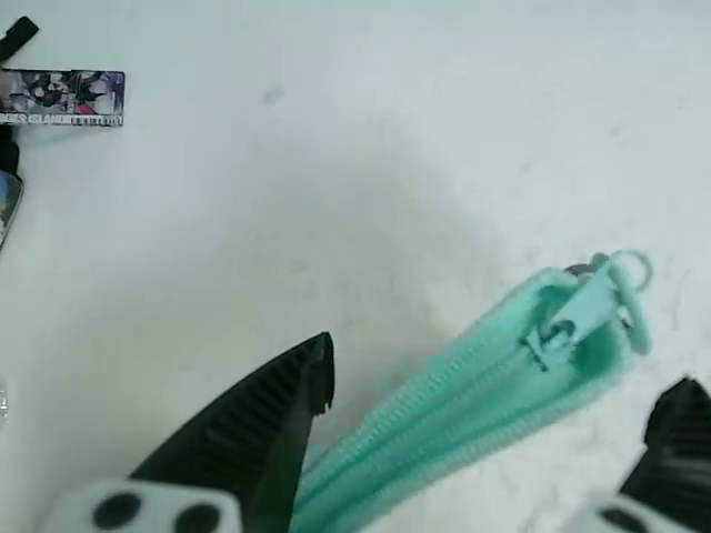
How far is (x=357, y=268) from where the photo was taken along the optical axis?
335 millimetres

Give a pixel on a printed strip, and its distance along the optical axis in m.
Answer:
(61,99), 0.396 m

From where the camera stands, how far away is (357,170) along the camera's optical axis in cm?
34.9

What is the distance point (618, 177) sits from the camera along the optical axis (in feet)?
1.003

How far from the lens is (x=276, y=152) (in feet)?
1.207

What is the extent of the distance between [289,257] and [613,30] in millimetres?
259

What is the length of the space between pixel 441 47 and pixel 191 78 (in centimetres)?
19.7

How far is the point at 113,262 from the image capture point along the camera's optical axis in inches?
15.07

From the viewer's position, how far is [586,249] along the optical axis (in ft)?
0.992

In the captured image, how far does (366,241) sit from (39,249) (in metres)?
0.269

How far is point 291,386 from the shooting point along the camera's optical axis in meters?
0.109

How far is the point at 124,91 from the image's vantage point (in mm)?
411

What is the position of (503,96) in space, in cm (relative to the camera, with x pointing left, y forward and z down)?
(-9.2, 33.3, -11.3)

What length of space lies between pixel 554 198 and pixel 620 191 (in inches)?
1.47

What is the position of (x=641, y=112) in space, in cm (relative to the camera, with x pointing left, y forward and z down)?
(-17.0, 30.9, -9.5)
